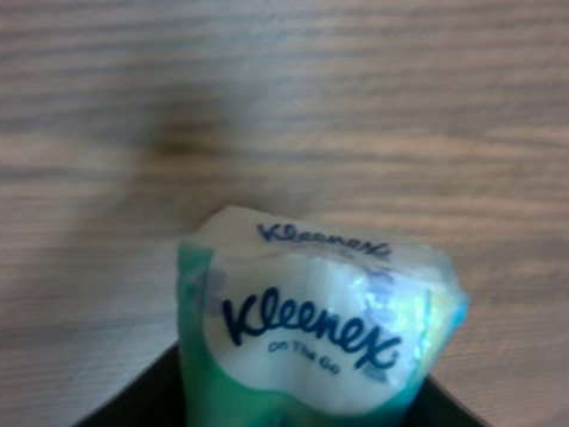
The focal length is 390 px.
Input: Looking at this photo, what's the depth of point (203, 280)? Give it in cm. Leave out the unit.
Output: 6.3
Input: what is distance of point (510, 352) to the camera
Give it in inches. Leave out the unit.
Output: 8.1
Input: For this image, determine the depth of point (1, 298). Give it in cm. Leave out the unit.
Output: 14.5
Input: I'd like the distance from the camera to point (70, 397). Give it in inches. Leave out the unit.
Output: 6.3
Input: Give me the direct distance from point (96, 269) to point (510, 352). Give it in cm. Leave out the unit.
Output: 21.0
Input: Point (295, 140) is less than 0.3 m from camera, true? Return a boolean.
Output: True
